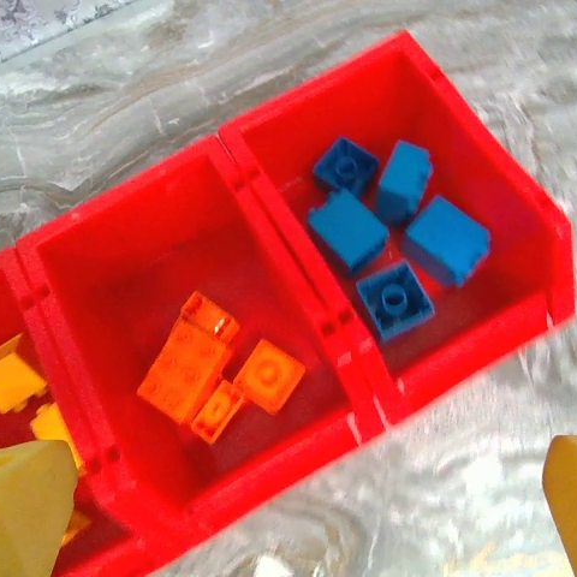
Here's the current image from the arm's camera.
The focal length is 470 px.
Input: If I add a logo on one half, which half makes it overlap the blue lego near (x=445, y=241), right or left? Format: JSON
Output: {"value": "right"}
Input: If this image were a map with north pointing down, which of the big yellow-orange plastic brick near (x=7, y=378) or the blue lego near (x=445, y=241) would lie further north? Format: JSON
Output: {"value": "the big yellow-orange plastic brick"}
Input: To bring the big yellow-orange plastic brick near (x=7, y=378) horizontally closer to the orange lego near (x=268, y=378), is moving it rightward in the image the wrong way? Format: JSON
Output: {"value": "no"}
Input: If the photo were rotated 180 degrees, would the orange lego near (x=268, y=378) be to the right or left of the blue lego near (x=445, y=241)? Format: JSON
Output: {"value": "right"}
Input: Scrolling through this picture from its upper end, which of the orange lego near (x=268, y=378) or the blue lego near (x=445, y=241) do you come across first? Format: JSON
Output: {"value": "the blue lego"}
